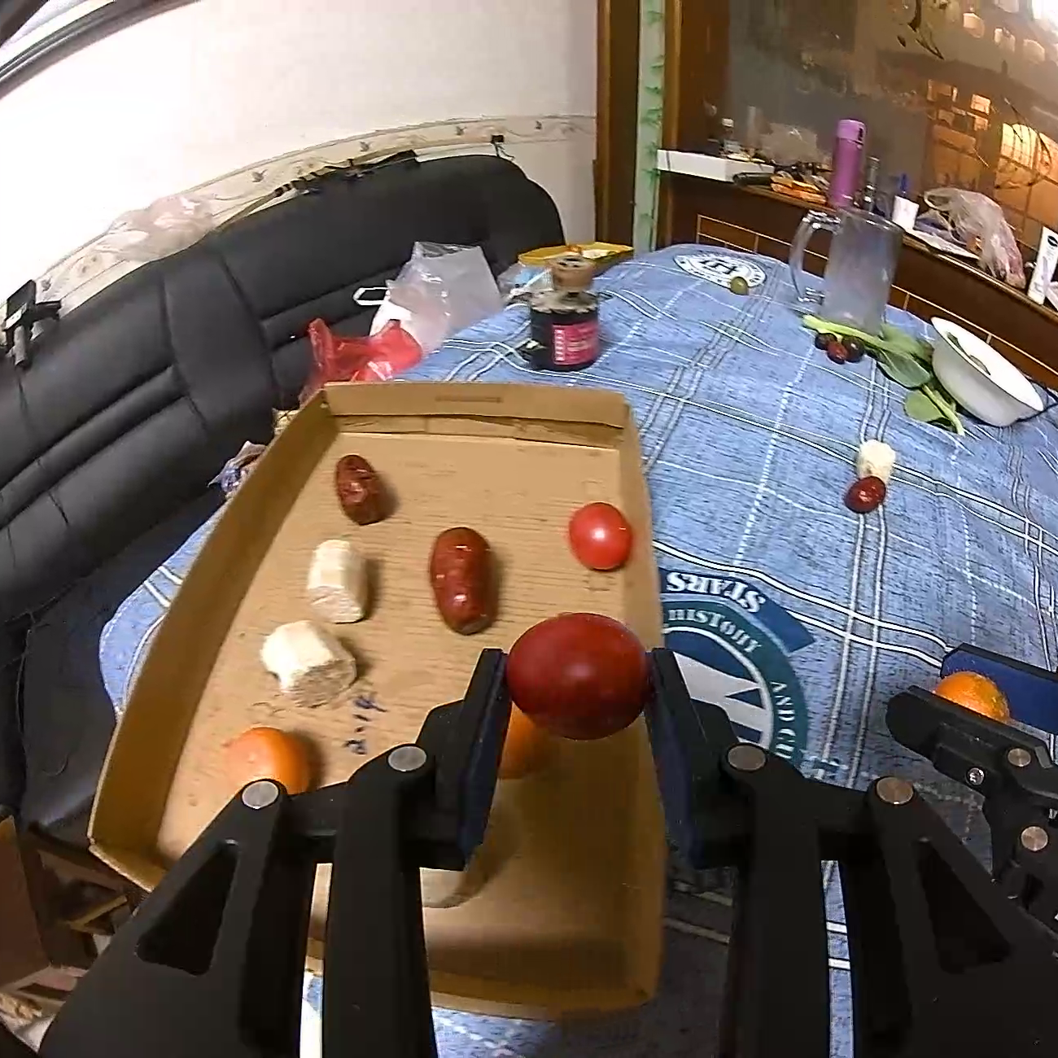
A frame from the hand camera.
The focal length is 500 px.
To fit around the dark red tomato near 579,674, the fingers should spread 1.2 inches.
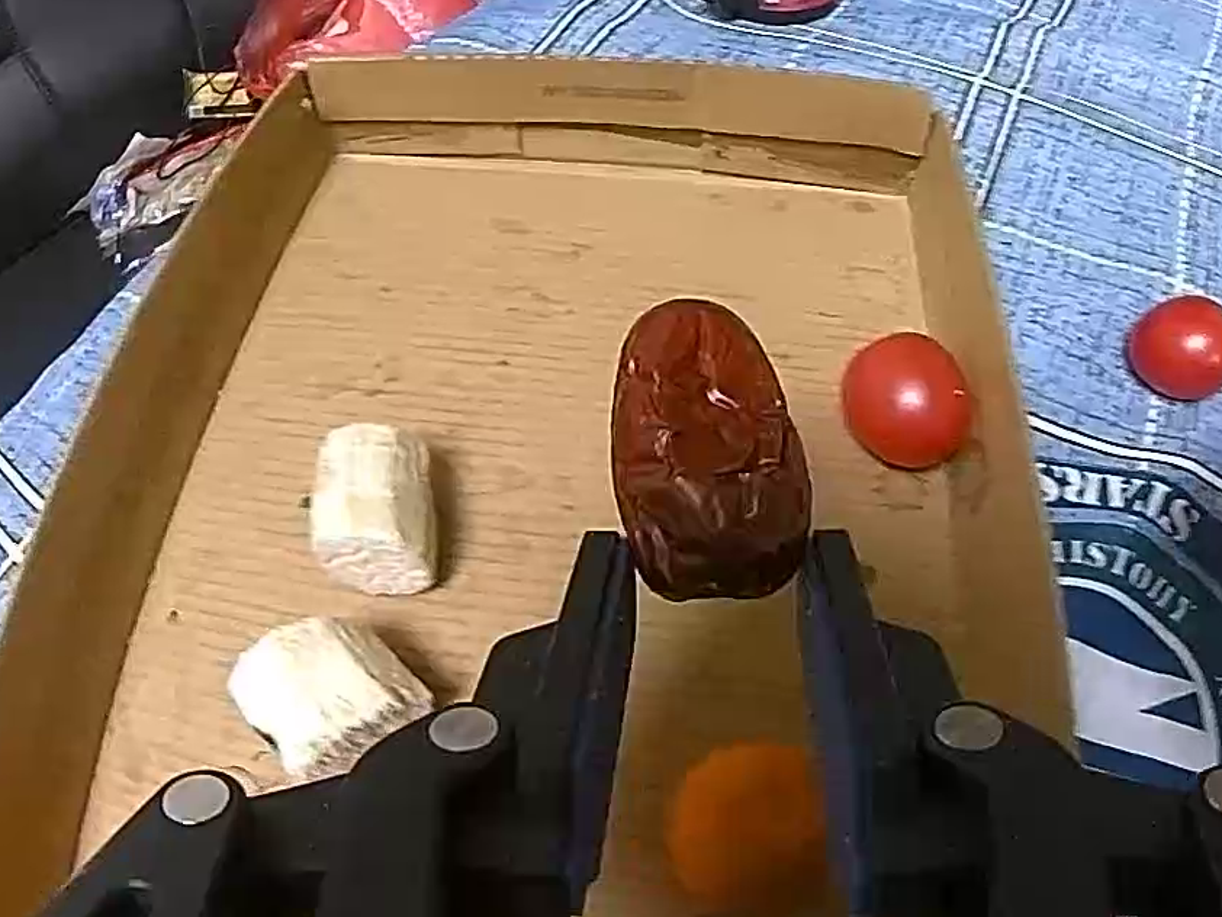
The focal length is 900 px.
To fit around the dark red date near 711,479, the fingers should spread 1.0 inches.
